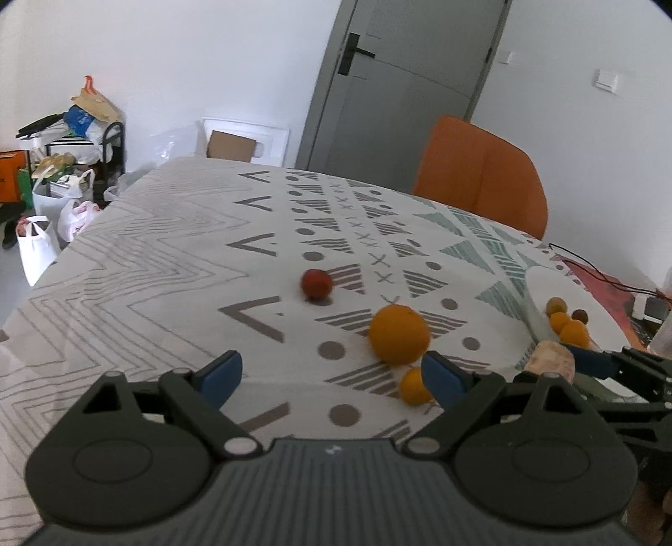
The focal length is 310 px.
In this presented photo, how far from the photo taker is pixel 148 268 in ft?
0.667

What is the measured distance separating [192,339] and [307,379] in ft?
0.236

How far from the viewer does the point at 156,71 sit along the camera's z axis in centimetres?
111.0

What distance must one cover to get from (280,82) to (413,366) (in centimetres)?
151.7

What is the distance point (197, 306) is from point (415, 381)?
145 millimetres

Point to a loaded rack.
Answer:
[67, 168]

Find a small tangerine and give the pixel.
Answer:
(414,385)

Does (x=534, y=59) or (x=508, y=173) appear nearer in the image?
(x=508, y=173)

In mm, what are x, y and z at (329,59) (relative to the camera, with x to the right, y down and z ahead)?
(-18, -1063, 1228)

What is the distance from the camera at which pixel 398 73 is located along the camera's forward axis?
51.32 inches

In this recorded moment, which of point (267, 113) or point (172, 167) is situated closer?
point (172, 167)

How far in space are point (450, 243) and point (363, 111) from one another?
1.327 meters

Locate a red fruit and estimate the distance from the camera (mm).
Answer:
(316, 284), 223 mm

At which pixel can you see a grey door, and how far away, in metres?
(399, 93), 1.369 metres

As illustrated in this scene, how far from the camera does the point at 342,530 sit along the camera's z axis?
0.124 ft

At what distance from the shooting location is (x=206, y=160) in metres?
0.399

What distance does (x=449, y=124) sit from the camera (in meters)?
0.659

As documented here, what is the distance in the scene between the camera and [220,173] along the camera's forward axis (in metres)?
0.371

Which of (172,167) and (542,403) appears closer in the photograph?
(542,403)

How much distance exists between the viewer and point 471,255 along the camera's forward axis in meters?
0.365

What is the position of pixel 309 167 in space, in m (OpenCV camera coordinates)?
(-0.127, -0.599, 1.581)
